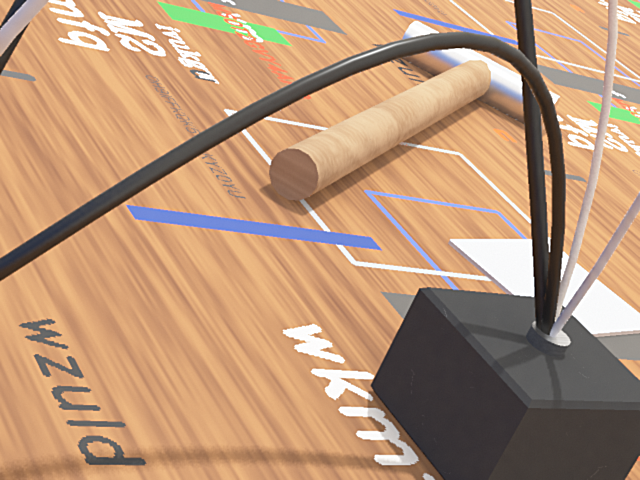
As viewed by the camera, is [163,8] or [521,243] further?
[163,8]

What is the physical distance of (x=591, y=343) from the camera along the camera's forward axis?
0.51 m

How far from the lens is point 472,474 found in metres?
0.47

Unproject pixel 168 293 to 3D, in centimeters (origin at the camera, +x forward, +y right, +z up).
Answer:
(51.6, -5.7, -2.0)

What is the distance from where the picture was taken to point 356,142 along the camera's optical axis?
0.68 meters

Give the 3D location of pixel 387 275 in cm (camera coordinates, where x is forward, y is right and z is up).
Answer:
(61.1, 3.0, -1.6)

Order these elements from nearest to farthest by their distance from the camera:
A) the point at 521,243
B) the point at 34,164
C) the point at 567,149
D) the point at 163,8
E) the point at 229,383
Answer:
the point at 229,383 < the point at 34,164 < the point at 521,243 < the point at 163,8 < the point at 567,149

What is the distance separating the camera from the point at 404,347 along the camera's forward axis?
0.50 metres

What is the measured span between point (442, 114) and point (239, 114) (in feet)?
1.60

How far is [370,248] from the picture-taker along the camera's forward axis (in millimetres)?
630

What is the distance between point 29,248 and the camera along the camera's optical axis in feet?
1.06

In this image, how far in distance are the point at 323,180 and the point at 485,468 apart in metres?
0.21

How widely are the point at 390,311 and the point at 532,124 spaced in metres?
0.14

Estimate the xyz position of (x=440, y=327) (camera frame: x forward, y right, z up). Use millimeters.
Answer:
(484, 42, -31)

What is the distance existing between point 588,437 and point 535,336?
0.04 meters

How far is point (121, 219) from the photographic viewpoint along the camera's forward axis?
0.55 meters

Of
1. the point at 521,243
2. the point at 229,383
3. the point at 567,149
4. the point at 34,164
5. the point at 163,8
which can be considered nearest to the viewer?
the point at 229,383

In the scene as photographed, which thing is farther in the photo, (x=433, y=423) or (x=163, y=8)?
(x=163, y=8)

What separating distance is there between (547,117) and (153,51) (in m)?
0.36

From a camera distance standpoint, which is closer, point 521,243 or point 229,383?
point 229,383

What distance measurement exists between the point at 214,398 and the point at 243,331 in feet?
0.17

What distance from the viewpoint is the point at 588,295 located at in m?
0.68

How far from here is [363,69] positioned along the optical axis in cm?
35.2
